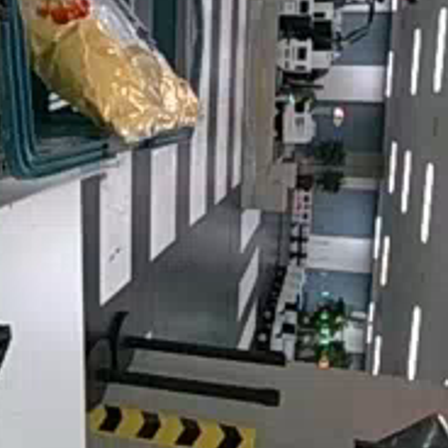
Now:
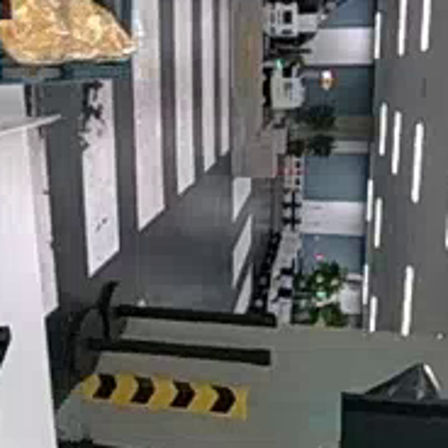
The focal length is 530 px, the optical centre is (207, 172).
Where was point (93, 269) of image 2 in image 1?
[105, 298]
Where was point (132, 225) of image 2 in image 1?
[144, 255]
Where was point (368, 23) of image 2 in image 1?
[381, 61]
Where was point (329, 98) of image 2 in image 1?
[340, 134]
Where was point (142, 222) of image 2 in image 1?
[154, 252]
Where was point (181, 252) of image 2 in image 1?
[189, 283]
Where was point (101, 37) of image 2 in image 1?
[180, 107]
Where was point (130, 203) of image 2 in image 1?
[143, 232]
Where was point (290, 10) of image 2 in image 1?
[305, 47]
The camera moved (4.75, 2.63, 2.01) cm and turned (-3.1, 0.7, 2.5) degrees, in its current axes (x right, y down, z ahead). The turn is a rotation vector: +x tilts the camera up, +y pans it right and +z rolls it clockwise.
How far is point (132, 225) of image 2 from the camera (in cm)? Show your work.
In image 1: (144, 255)
Lens distortion: small
With the camera's turn undone = (144, 255) rotated by (3.1, -0.7, -2.5) degrees = (141, 229)
Shift in x = 141 - 132 = 9 px, too small to triangulate
Depth ≈ 316.2 cm
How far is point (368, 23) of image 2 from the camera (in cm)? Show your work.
In image 1: (381, 61)
Lens distortion: small
With the camera's turn undone = (381, 61) rotated by (3.1, -0.7, -2.5) degrees = (370, 24)
Shift in x = 370 - 368 = 2 px, too small to triangulate
Depth ≈ 1300.7 cm
